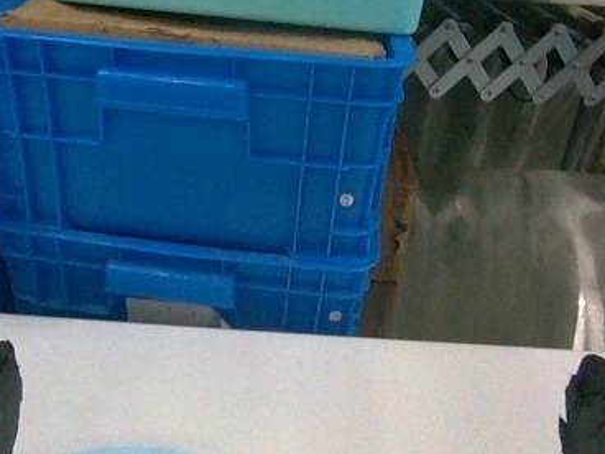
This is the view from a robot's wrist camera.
Which of point (x=449, y=423) and the grey accordion-like rack near (x=569, y=58) is the camera farther from? Reply in plain English.
Between point (x=449, y=423) and the grey accordion-like rack near (x=569, y=58), the greater distance from the camera belongs to the grey accordion-like rack near (x=569, y=58).

In this picture, how far from the camera is point (x=71, y=392)? Reply in plain English.
Judging by eye, point (x=71, y=392) is 435 mm from the camera.

In terms of depth, which comes first from the camera: point (x=9, y=183) or point (x=436, y=45)? Reply in plain English.
Of point (x=9, y=183) and point (x=436, y=45), the lower depth value goes to point (x=9, y=183).

